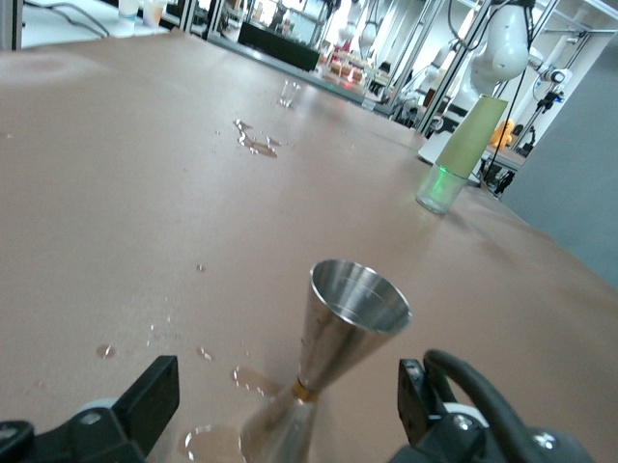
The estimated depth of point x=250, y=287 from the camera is 12.8 inches.
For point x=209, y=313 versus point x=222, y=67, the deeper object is point x=222, y=67.
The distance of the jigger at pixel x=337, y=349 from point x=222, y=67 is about 50.3 inches.
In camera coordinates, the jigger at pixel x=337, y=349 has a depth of 6.1 inches.
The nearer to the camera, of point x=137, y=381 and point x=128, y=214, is point x=137, y=381.
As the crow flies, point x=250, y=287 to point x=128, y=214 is 5.3 inches.
